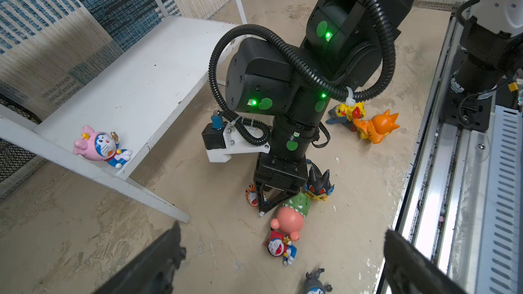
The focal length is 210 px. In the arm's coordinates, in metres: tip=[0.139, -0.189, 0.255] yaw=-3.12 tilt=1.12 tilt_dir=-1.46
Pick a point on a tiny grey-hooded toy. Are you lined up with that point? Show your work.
Tiny grey-hooded toy: pixel (314, 292)
Spot straight below the gripper: (311, 273)
Offset right in the image ~ 0.003 m
Offset up in the image ~ -0.018 m
Image right, in the arm's axes = (cos(yaw), sin(yaw)) = (cos(-3.12), sin(-3.12)) = (-1.000, -0.022)
Image up, in the arm's axes = (-sin(yaw), cos(yaw)) = (0.022, -1.000)
Move = offset right * image right + offset up * image up = 0.003 * (-1.000, -0.022) + (-0.018) * (0.022, -1.000) = (-0.003, 0.018) m
New position = tip + move = (0.139, -0.189) + (-0.003, 0.018) = (0.136, -0.171) m
Distance to move = sqrt((-0.003)**2 + 0.018**2) = 0.018 m
Lined up (within 0.02 m)? 0.018 < 0.02, so yes
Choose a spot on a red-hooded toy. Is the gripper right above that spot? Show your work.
Red-hooded toy: pixel (277, 247)
Spot straight below the gripper: (311, 273)
Offset right in the image ~ -0.045 m
Offset up in the image ~ 0.029 m
Image right, in the arm's axes = (cos(yaw), sin(yaw)) = (cos(-3.12), sin(-3.12)) = (-1.000, -0.022)
Image up, in the arm's axes = (-sin(yaw), cos(yaw)) = (0.022, -1.000)
Move = offset right * image right + offset up * image up = -0.045 * (-1.000, -0.022) + 0.029 * (0.022, -1.000) = (0.046, -0.028) m
New position = tip + move = (0.139, -0.189) + (0.046, -0.028) = (0.185, -0.217) m
Distance to move = sqrt(0.046**2 + (-0.028)**2) = 0.054 m
Lined up (within 0.02 m)? 0.054 >= 0.02, so no
